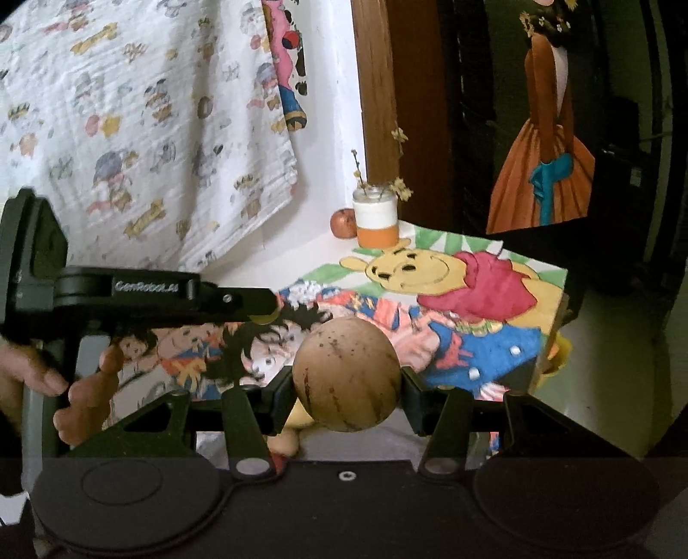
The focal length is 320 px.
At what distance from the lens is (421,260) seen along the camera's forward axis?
1.742 ft

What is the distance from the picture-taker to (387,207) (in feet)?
1.780

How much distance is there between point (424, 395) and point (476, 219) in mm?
811

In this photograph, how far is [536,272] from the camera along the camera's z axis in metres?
0.454

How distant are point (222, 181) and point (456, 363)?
1.385 feet

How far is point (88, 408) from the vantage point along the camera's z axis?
131 mm

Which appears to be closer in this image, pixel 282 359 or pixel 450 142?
pixel 282 359

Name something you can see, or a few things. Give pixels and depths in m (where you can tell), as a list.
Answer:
- round brown fruit (347,375): 0.115 m
- drawings (473,310)
- orange dress (546,163): 0.786 m
- patterned white cloth (142,120): 0.317 m
- wooden post (379,94): 0.517 m
- jar (375,217): 0.551 m

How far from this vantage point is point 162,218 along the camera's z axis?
39.6cm

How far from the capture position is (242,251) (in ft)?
1.799

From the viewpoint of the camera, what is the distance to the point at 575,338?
1169 mm

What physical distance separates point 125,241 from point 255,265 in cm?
25.4

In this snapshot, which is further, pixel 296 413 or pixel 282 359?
pixel 282 359

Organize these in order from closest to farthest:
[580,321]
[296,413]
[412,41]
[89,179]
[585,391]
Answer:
[296,413]
[89,179]
[412,41]
[585,391]
[580,321]

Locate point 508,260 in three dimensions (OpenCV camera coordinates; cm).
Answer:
(26.9, -6.0, 49.0)

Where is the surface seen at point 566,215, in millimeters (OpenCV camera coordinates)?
(782, -288, 927)

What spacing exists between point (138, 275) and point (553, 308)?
0.451 metres

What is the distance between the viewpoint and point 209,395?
31.4cm
